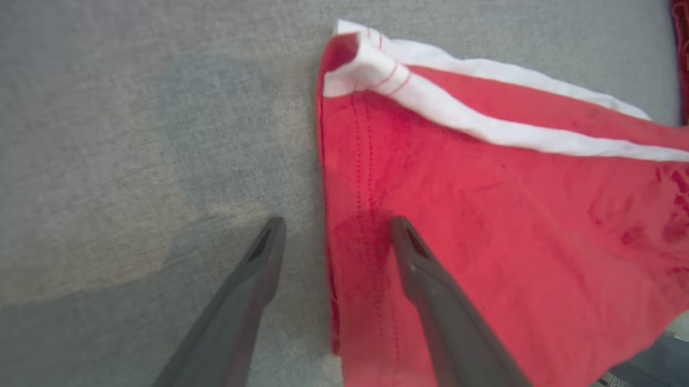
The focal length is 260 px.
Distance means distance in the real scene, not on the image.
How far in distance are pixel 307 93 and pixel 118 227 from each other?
89mm

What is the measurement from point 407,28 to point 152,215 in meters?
0.140

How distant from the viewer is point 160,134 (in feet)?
0.319

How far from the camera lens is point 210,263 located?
0.109m

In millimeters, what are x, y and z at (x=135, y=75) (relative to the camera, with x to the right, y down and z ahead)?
(-73, -40, 91)

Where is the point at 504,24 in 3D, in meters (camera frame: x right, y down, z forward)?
(0.092, -0.094, 0.148)

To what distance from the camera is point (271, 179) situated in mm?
113

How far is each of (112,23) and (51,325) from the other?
110mm

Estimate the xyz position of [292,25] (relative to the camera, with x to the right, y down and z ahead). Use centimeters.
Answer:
(-2.1, -6.7, 10.8)

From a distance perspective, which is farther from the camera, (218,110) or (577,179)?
(577,179)

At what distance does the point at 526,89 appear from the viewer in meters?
0.146

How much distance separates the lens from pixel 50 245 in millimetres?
88

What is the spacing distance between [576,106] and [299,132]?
0.173 m

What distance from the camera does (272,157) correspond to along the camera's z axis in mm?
112

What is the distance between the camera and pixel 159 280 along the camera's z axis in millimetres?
102

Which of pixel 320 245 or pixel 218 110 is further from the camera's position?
pixel 320 245

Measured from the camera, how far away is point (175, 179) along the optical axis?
10.1 cm

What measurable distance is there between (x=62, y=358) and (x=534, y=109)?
9.69 inches

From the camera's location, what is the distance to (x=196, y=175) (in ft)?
0.338

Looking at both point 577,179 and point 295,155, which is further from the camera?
point 577,179

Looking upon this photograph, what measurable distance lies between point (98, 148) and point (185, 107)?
33mm
